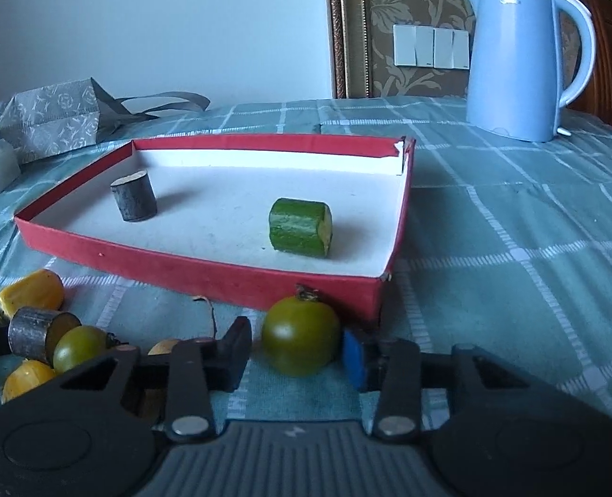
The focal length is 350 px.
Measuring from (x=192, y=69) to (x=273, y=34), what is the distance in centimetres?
19.6

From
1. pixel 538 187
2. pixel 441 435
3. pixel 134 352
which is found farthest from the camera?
pixel 538 187

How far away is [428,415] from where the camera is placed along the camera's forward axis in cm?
12.8

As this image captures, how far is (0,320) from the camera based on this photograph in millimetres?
155

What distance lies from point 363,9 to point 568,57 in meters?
0.572

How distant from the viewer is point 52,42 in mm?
602

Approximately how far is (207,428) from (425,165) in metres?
0.342

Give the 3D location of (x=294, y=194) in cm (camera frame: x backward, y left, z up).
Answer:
(-29.4, 1.0, 4.6)

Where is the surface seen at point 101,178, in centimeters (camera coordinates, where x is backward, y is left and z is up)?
(-33.9, 22.6, 7.7)

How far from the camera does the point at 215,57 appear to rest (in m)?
0.671

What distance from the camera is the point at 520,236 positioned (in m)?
0.231

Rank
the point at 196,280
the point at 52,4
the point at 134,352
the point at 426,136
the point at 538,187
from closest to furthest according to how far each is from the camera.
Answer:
the point at 134,352, the point at 196,280, the point at 538,187, the point at 426,136, the point at 52,4

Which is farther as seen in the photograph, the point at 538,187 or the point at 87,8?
the point at 87,8

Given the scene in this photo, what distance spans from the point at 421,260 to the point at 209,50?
2.247ft

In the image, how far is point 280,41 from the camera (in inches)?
25.80

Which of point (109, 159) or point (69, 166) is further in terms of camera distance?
point (69, 166)

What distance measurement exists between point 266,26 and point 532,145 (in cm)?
56.6

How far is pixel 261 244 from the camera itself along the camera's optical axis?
0.784ft

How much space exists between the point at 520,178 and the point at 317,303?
288 mm

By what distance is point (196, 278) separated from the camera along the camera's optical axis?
18.5cm

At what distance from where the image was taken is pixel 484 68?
41.6cm

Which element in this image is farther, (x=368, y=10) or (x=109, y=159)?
(x=368, y=10)

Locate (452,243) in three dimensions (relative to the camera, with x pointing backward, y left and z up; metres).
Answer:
(-0.232, -0.102, 0.003)
